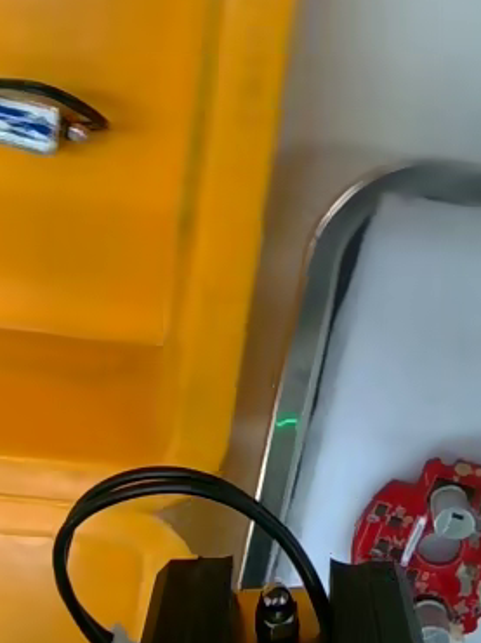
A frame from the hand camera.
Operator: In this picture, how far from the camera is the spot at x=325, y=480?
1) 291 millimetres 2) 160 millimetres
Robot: 1) 291 millimetres
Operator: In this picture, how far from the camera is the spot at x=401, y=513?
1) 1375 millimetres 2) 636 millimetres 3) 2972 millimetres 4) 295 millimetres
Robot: 4) 295 millimetres
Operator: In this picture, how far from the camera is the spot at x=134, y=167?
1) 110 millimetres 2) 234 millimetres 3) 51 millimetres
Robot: 2) 234 millimetres
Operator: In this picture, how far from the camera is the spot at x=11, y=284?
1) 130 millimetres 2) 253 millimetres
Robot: 2) 253 millimetres
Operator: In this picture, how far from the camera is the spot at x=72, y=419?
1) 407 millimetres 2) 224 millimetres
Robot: 2) 224 millimetres
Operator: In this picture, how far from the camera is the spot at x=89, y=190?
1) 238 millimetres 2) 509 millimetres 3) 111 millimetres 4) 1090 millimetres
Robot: 1) 238 millimetres
